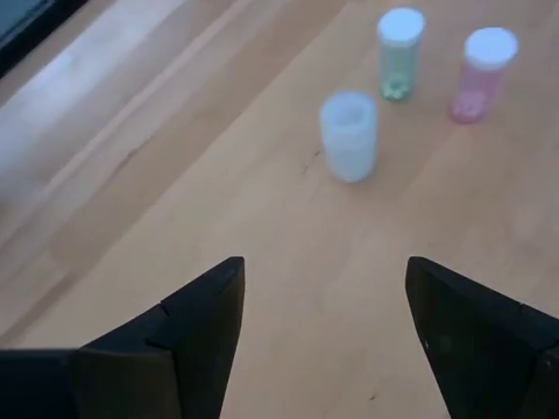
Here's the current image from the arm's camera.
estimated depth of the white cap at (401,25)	23 centimeters
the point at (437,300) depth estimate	8 centimeters
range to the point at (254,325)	24 centimeters
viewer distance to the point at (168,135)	31 centimeters
